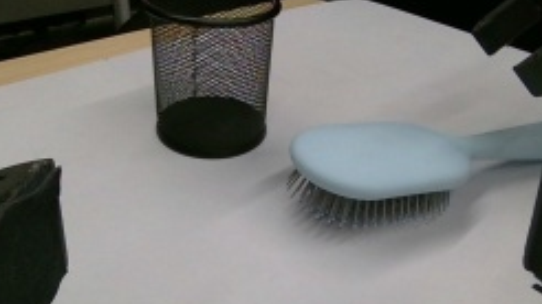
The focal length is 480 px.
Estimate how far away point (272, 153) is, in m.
0.350
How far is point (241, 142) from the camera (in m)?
0.341
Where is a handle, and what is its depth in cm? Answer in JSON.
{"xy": [540, 139], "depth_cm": 36.0}
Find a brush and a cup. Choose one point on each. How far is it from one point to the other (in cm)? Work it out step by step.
Brush: pixel (380, 170), depth ≈ 27.4 cm
Cup: pixel (197, 27), depth ≈ 28.0 cm
Offset in the image plane ≈ 13.5 cm
Depth offset = 28.0 - 27.4 = 0.6 cm
Straight-line distance = sqrt(offset in the image plane^2 + depth offset^2) = sqrt(13.5^2 + 0.6^2) = 13.5 cm
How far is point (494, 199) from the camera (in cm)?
32.5
